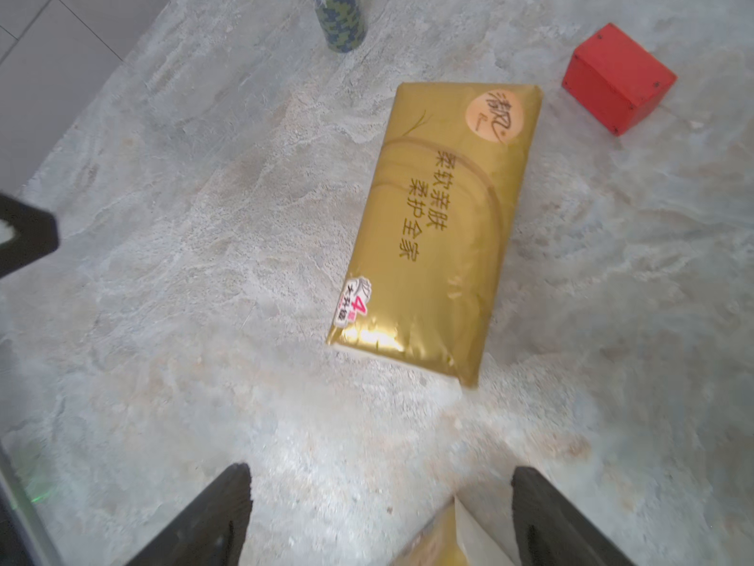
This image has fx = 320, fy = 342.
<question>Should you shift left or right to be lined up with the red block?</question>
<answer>right</answer>
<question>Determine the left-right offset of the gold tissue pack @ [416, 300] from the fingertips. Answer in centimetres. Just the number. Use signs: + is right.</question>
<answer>1.8</answer>
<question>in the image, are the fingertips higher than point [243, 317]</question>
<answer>no</answer>
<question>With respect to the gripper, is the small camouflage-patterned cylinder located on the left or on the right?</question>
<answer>left</answer>
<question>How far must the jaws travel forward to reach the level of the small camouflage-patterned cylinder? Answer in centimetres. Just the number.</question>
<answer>28.9</answer>
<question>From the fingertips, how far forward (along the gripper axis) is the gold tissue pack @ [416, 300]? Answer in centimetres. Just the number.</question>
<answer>8.1</answer>
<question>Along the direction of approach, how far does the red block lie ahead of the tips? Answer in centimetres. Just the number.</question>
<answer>18.7</answer>
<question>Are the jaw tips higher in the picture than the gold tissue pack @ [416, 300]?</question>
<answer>no</answer>
